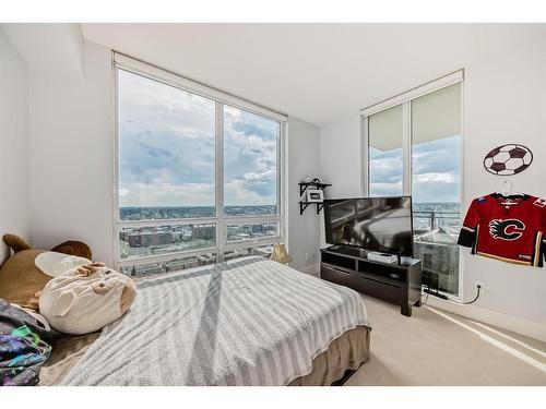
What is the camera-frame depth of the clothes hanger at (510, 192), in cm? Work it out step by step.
Edges: (503, 181), (521, 200)
Real span across the line of sight ~ 25.3 cm
Span in the image = sqrt((521 - 503)**2 + (200 - 181)**2) = 26 px
Focal length ~ 210 px
Depth = focal length * real span / span in the image = 210 * 25.3 / 26 = 204.3 cm
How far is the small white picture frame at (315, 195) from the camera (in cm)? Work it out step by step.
Edges: (306, 196), (324, 196)
Real span across the line of sight ~ 29.9 cm
Span in the image = 324 - 306 = 18 px
Depth = focal length * real span / span in the image = 210 * 29.9 / 18 = 348.8 cm
